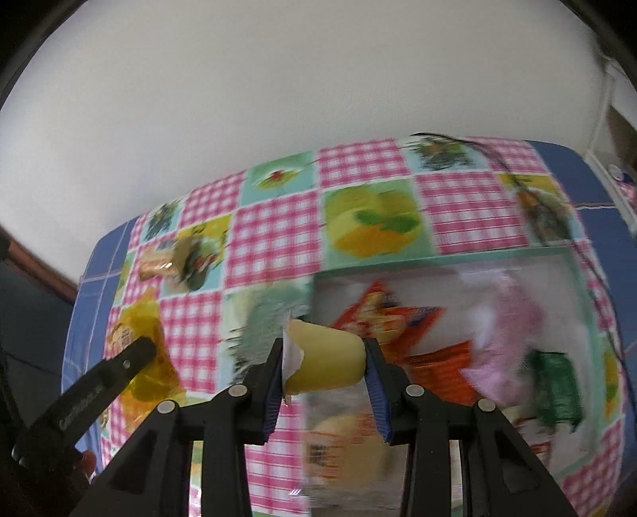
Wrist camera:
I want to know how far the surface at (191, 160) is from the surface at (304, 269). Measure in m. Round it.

0.30 m

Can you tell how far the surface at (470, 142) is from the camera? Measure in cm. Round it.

28 cm

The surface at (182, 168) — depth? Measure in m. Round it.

0.36 m

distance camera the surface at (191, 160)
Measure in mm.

345 mm

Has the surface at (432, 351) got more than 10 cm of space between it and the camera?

Yes

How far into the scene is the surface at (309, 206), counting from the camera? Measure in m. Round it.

0.29 m

